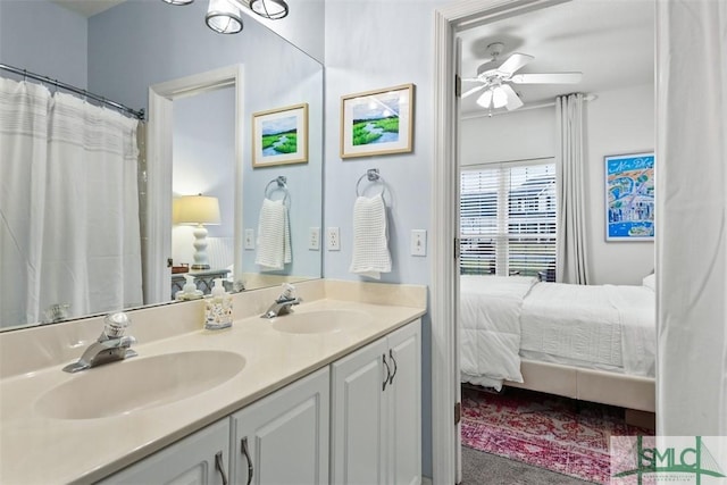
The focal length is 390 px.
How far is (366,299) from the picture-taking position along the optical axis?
1.86 metres

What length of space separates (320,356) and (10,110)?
97cm

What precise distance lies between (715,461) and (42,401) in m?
1.70

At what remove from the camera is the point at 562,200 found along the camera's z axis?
14.4 feet

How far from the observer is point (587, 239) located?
169 inches

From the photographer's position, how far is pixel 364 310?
168cm

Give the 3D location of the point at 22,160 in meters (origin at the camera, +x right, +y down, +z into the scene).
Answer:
(-0.84, -0.20, 0.96)

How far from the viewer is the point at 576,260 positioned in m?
4.27

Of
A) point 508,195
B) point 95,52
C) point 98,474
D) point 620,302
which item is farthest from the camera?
point 508,195

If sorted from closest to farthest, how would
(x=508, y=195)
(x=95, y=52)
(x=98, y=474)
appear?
(x=98, y=474), (x=95, y=52), (x=508, y=195)

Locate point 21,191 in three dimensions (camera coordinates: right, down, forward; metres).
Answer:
(-0.85, -0.13, 0.95)

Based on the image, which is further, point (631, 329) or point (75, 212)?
point (631, 329)

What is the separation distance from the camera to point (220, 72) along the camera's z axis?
1540 millimetres

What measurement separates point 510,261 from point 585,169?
134 centimetres

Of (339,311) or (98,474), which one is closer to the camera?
(98,474)

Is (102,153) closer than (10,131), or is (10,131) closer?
(10,131)

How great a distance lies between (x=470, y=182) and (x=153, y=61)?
437cm

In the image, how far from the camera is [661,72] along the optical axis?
4.05 feet

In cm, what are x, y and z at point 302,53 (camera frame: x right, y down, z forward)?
(-30, -94, 193)

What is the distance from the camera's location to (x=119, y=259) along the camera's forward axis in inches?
46.5

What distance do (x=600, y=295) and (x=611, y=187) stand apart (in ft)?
6.27

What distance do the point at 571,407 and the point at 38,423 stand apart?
9.28 ft

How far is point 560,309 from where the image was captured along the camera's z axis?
245cm
